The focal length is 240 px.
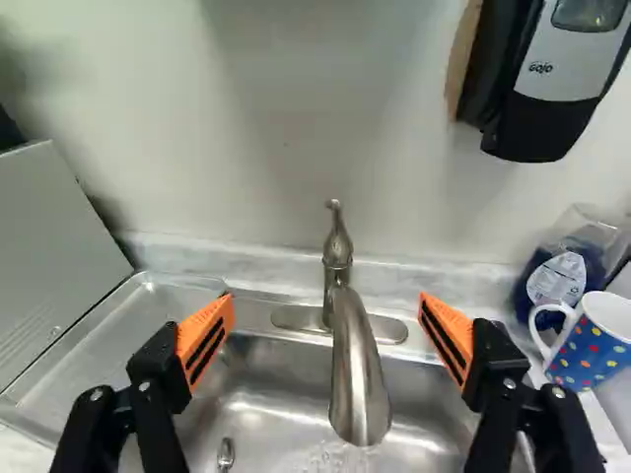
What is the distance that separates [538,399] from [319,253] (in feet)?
1.313

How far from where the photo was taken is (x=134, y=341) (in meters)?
0.429

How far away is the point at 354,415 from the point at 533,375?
14.64 inches

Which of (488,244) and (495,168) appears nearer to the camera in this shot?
(495,168)

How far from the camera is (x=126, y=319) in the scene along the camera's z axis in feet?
1.530

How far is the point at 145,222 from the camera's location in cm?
53.4

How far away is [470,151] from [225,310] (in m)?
0.377

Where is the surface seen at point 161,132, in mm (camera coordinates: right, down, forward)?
(-281, -198, 403)

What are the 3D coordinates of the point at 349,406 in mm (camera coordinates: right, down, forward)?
(20, 125, 183)

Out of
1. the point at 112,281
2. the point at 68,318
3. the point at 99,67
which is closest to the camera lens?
the point at 99,67

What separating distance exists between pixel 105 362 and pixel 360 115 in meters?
0.581

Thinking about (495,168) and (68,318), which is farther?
(68,318)

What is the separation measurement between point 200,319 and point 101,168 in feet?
1.763

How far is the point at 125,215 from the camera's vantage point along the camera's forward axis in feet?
1.747

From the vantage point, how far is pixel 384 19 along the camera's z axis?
27.3cm

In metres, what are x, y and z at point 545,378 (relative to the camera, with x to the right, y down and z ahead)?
(0.350, 0.209, 0.362)

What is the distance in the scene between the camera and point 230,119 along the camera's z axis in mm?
372

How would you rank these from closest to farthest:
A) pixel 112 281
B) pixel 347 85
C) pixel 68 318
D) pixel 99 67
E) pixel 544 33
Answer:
pixel 544 33 < pixel 347 85 < pixel 99 67 < pixel 68 318 < pixel 112 281

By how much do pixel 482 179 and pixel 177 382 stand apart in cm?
43.1

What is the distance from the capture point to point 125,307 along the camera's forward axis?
49.0cm

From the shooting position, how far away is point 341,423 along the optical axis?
182 mm

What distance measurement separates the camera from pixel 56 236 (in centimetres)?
39.1

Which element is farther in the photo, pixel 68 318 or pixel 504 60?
pixel 68 318
